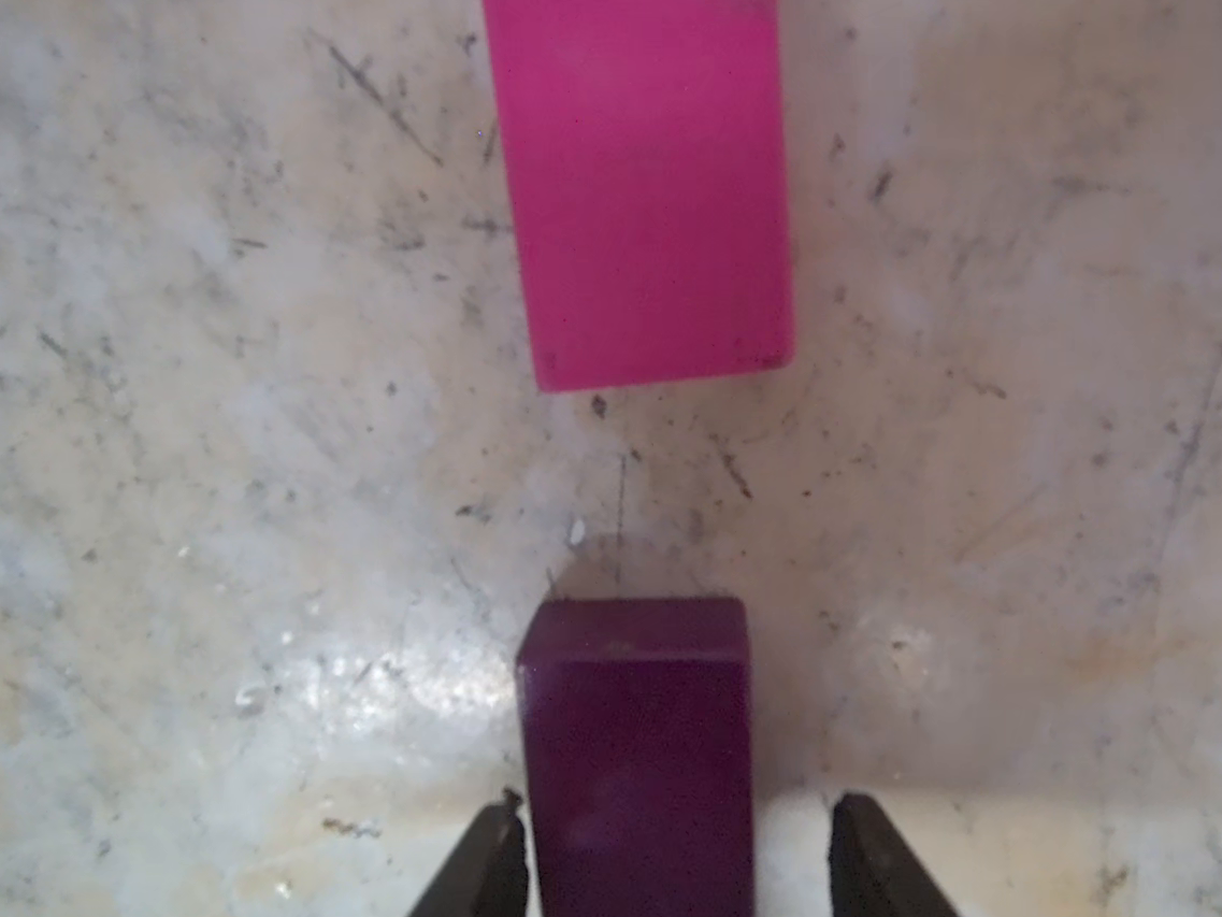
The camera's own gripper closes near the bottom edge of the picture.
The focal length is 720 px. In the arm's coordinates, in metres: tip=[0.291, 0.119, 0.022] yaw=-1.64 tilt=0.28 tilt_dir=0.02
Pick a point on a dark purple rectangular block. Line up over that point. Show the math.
Dark purple rectangular block: pixel (635, 764)
Spot straight below the gripper: (669, 865)
Error right in the picture ≈ -0.004 m
Error up in the picture ≈ 0.017 m
Picture right, in the arm's axes = (cos(yaw), sin(yaw)) = (cos(-1.64), sin(-1.64)) = (-0.069, -0.998)
Picture up, in the arm's axes = (-sin(yaw), cos(yaw)) = (0.998, -0.069)
Move = error right × picture right + error up × picture up = -0.004 × (-0.069, -0.998) + 0.017 × (0.998, -0.069) = (0.017, 0.003) m
Goal = tip + move = (0.291, 0.119) + (0.017, 0.003) = (0.308, 0.122) m
Length of the move = √(0.017² + 0.003²) = 0.017 m
Lined up before moving (within 0.02 m)? 0.017 < 0.02, so yes
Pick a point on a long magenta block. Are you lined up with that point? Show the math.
Long magenta block: pixel (635, 95)
Spot straight below the gripper: (669, 865)
Error right in the picture ≈ -0.004 m
Error up in the picture ≈ 0.088 m
Picture right, in the arm's axes = (cos(yaw), sin(yaw)) = (cos(-1.64), sin(-1.64)) = (-0.069, -0.998)
Picture up, in the arm's axes = (-sin(yaw), cos(yaw)) = (0.998, -0.069)
Move = error right × picture right + error up × picture up = -0.004 × (-0.069, -0.998) + 0.088 × (0.998, -0.069) = (0.088, -0.002) m
Goal = tip + move = (0.291, 0.119) + (0.088, -0.002) = (0.379, 0.117) m
Length of the move = √(0.088² + (-0.002)²) = 0.088 m
Lined up (within 0.02 m)? 0.088 ≥ 0.02, so no
